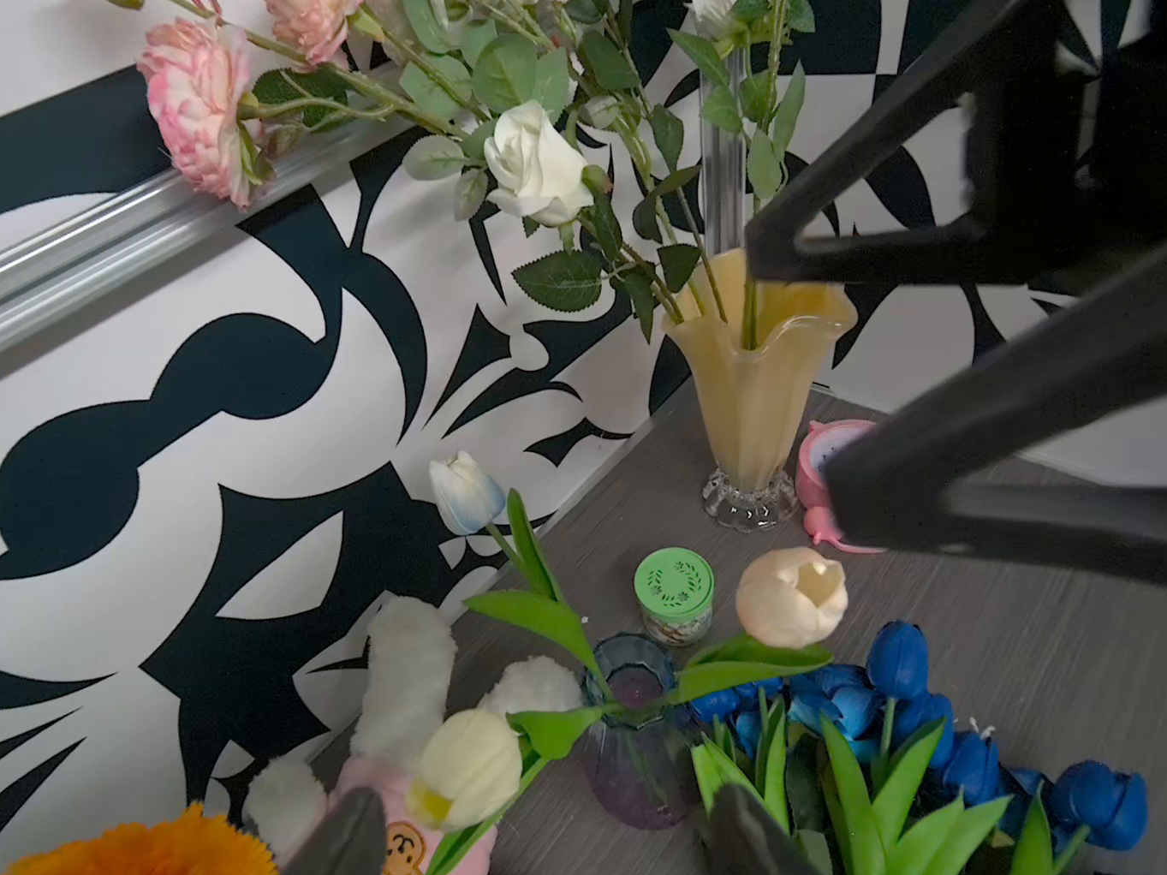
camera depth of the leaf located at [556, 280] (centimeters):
34.3
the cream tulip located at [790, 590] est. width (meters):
0.037
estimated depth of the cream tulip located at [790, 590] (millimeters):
193
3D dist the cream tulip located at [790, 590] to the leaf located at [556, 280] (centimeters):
22.4
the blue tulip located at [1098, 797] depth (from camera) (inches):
12.5
